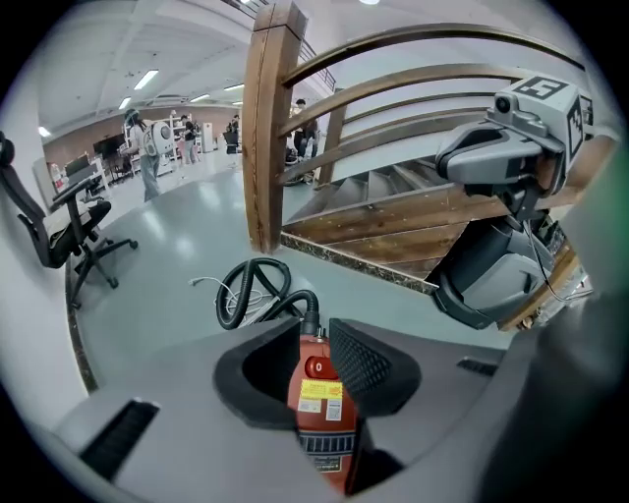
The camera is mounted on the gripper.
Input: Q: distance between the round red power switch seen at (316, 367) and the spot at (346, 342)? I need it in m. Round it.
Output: In the real scene, the round red power switch seen at (316, 367) and the spot at (346, 342) are separated by 0.14m, point to point.
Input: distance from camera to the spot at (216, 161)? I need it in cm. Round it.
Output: Seen from the camera, the spot at (216, 161) lies at a depth of 372cm.
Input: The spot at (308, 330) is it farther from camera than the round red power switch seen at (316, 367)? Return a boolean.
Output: true
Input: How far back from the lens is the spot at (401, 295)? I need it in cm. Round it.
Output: The distance from the camera to the spot at (401, 295) is 82cm.
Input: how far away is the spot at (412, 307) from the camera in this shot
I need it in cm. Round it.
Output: Along the camera's viewing axis, the spot at (412, 307) is 75cm out.
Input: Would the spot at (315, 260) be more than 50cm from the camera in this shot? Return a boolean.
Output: true
